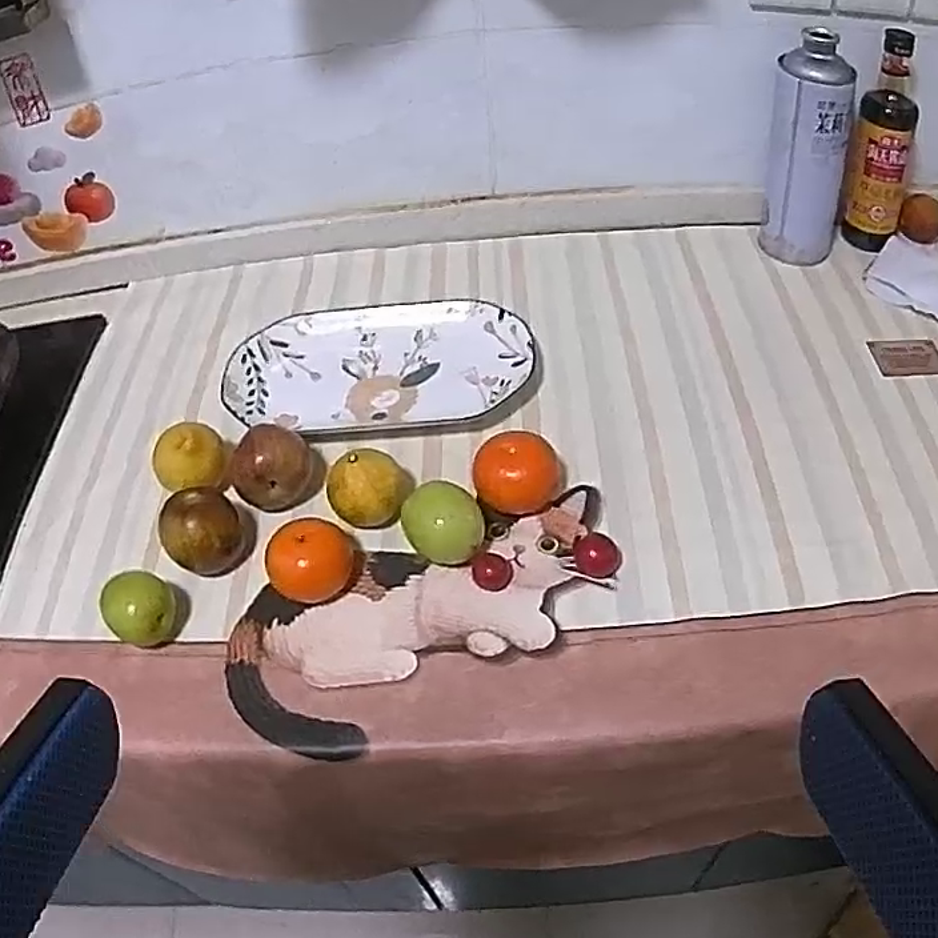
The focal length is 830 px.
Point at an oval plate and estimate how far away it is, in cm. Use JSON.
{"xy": [400, 365], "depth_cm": 74.5}
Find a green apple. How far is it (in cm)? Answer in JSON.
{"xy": [445, 521], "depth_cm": 57.8}
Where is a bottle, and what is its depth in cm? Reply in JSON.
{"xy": [814, 88], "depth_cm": 66.1}
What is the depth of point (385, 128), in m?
0.794
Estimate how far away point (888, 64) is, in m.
0.675
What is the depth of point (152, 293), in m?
0.888
